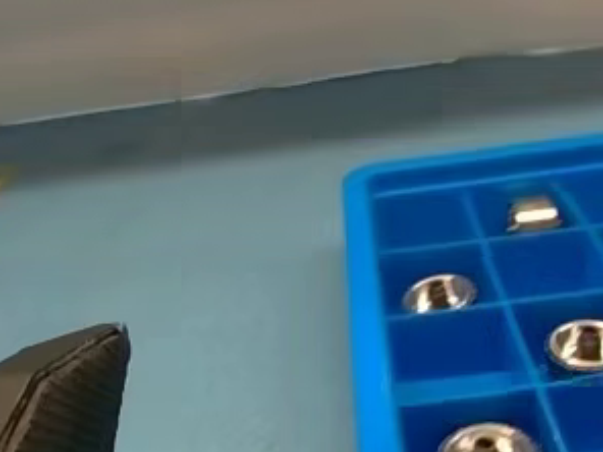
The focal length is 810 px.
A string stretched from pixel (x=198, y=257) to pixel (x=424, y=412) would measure 20.3 centimetres.
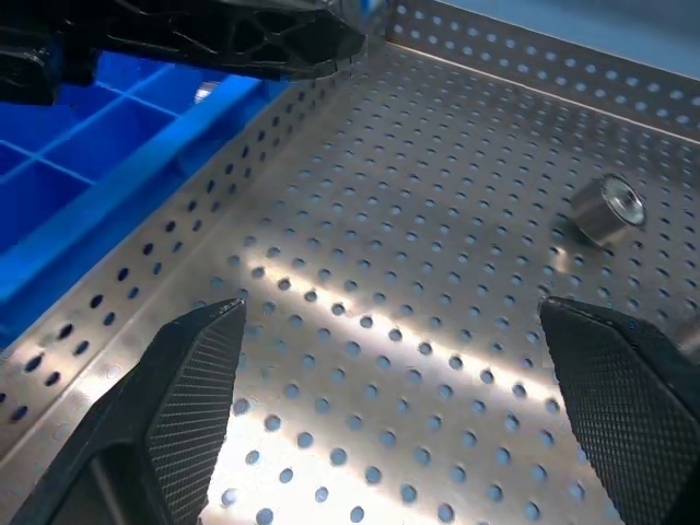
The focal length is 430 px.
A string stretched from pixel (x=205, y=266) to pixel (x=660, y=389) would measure 21.0 centimetres.
